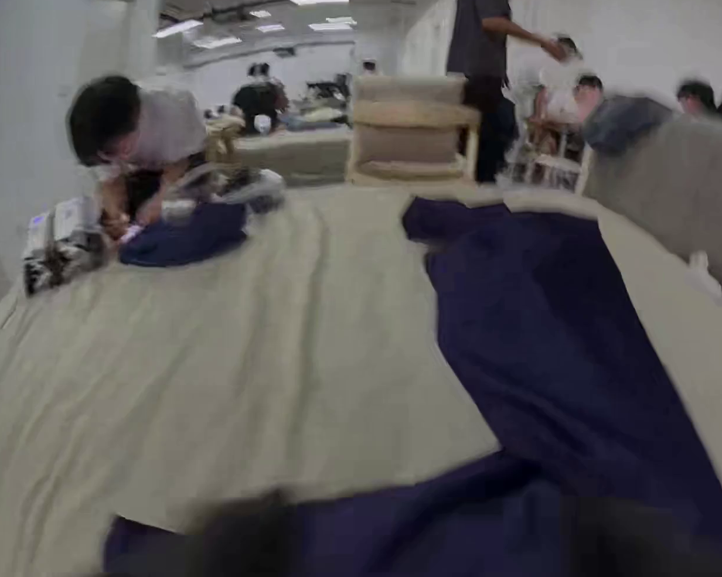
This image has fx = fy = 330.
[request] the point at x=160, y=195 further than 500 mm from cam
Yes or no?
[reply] yes
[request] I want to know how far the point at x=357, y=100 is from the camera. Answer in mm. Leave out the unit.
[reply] 1200
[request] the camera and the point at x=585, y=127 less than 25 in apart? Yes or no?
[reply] no
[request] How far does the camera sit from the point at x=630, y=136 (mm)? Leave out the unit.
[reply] 649
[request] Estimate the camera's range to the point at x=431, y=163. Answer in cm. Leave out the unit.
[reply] 130.7
